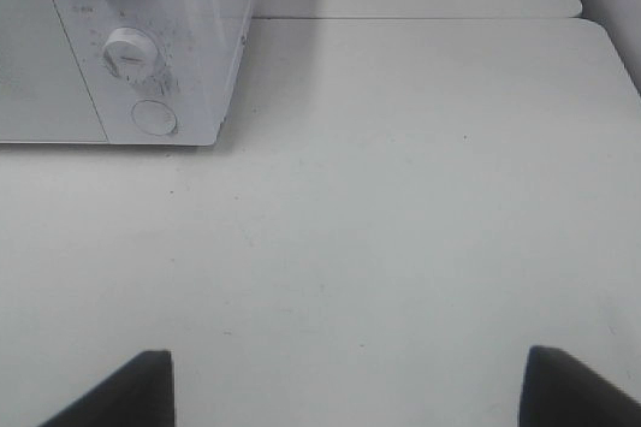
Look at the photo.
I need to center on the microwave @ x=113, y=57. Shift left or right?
left
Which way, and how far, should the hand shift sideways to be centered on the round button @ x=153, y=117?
left by 15.1 cm
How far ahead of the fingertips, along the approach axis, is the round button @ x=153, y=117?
39.8 cm
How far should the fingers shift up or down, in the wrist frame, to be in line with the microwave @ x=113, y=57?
up by 3.6 cm
